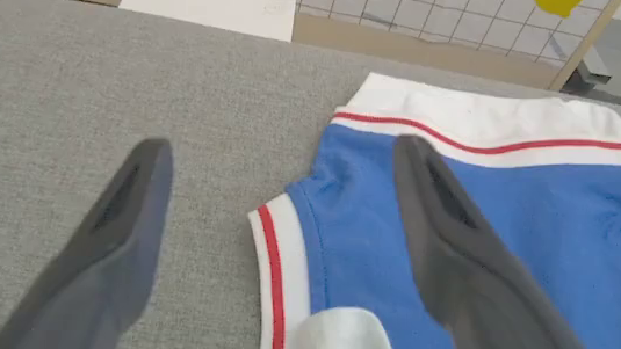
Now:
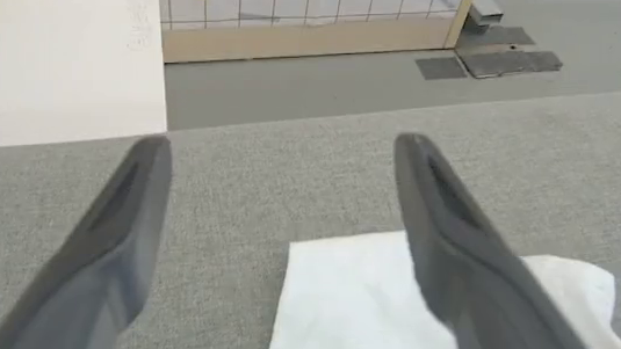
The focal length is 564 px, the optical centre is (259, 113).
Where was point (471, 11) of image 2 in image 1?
[580, 66]
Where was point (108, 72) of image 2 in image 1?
[244, 24]
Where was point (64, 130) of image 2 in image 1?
hidden
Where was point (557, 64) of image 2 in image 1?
out of view
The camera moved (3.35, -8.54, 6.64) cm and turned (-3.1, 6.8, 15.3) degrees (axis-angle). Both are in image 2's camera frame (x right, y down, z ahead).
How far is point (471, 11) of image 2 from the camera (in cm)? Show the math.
Same point in image 1: (580, 66)
Lens distortion: small
Corrected for the turn = (580, 66) rotated by (3.1, -6.8, -15.3) degrees = (474, -32)
Disparity in y = -32 - 11 = -43 px
Pixels from centre = -32 - 113 = -145 px
Depth = (focal length * move down - pixels from centre * move ahead) / disparity = (564 * (-8.54) - (-145) * 6.64) / (-43) = (-4816.56 - (-962.8)) / (-43) = -3853.76 / (-43) = 89.6 cm
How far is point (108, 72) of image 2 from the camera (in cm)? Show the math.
Same point in image 1: (244, 24)
Lens distortion: small
Corrected for the turn = (244, 24) rotated by (3.1, -6.8, -15.3) degrees = (149, 8)
Disparity in y = 8 - 72 = -64 px
Pixels from centre = 8 - 113 = -105 px
Depth = (focal length * move down - pixels from centre * move ahead) / disparity = (564 * (-8.54) - (-105) * 6.64) / (-64) = (-4816.56 - (-697.2)) / (-64) = -4119.36 / (-64) = 64.4 cm
